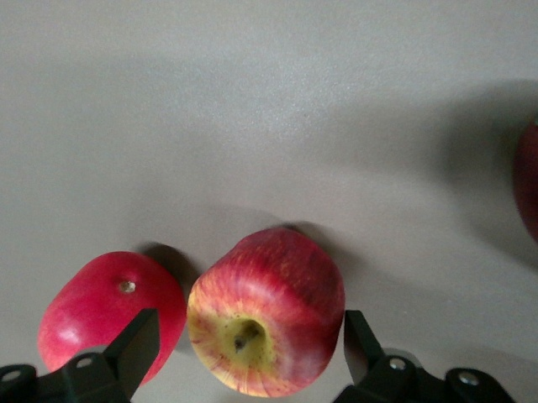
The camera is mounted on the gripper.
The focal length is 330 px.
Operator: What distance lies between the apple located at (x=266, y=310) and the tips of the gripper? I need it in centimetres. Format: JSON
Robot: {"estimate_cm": 4.5}
